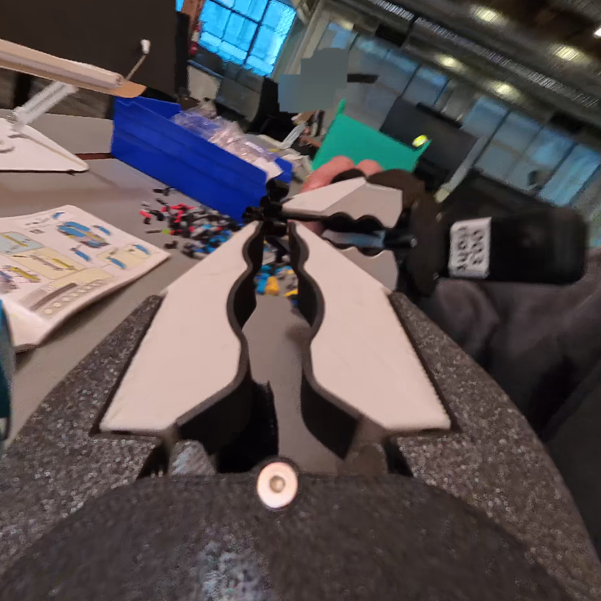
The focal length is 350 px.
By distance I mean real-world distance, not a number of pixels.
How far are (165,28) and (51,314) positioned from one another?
0.466 m

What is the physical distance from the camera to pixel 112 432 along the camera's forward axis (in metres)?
0.064

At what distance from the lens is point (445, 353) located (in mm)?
81

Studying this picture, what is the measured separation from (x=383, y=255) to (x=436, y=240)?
0.217ft

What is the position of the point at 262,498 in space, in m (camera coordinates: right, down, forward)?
(-0.006, 0.028, 0.054)

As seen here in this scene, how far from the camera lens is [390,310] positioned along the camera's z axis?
92 mm

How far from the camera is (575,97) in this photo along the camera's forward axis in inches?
178.30

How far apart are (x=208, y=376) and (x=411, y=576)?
45mm

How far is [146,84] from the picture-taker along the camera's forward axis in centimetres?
45.4

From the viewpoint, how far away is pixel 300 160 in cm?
145.9

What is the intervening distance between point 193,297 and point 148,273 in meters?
0.287

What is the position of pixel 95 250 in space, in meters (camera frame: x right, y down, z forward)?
(-0.203, -0.051, 0.330)

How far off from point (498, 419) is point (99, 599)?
67 millimetres

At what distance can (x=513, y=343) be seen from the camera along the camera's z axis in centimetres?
40.0

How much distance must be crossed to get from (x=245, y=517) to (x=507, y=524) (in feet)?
0.124

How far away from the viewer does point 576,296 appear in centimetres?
37.5

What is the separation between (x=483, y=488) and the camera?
2.39 inches

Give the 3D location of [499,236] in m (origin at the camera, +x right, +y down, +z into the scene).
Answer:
(0.127, -0.043, 0.228)
